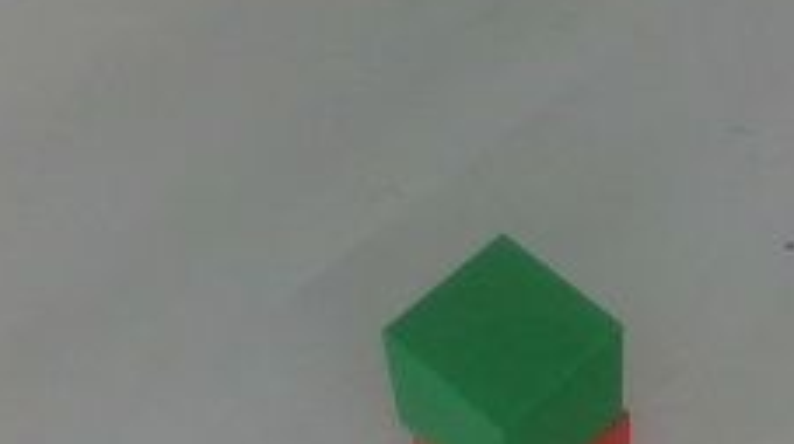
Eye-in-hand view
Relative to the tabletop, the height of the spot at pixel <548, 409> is 3.6 in.
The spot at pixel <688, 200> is 0.0 in above the tabletop.
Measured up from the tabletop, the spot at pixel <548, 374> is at 4.0 in.
